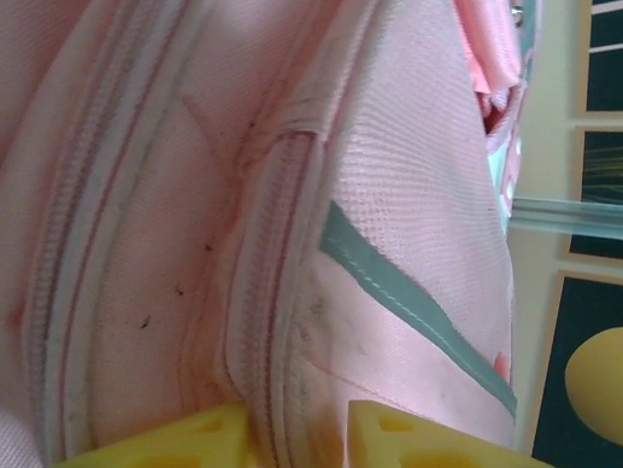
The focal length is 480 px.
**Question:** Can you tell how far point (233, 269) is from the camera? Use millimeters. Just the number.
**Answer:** 88

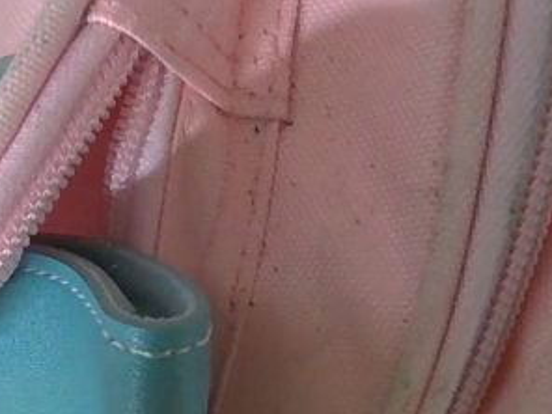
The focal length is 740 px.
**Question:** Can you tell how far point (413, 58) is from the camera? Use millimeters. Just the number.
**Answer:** 94

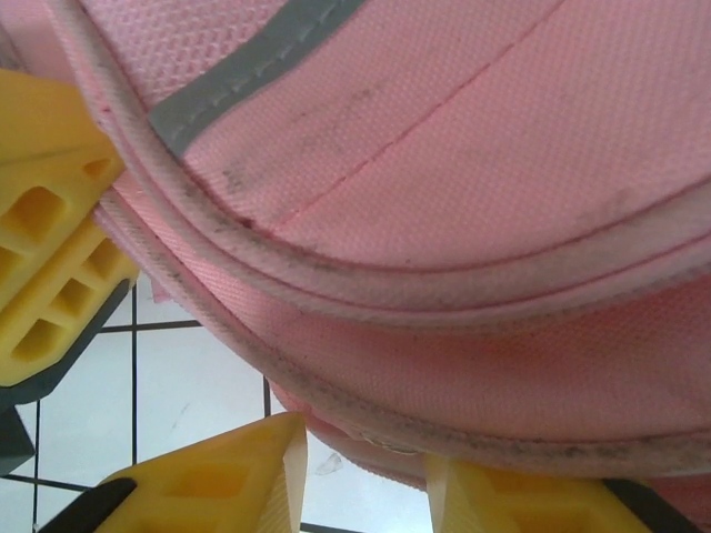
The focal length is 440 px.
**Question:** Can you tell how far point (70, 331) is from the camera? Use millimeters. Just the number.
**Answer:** 106

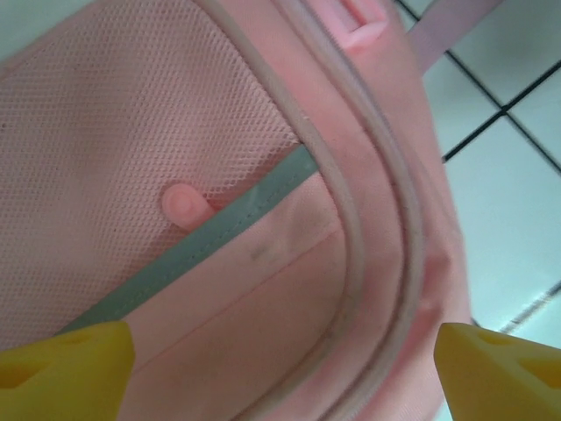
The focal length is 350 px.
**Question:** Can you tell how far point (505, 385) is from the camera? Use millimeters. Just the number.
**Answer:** 66

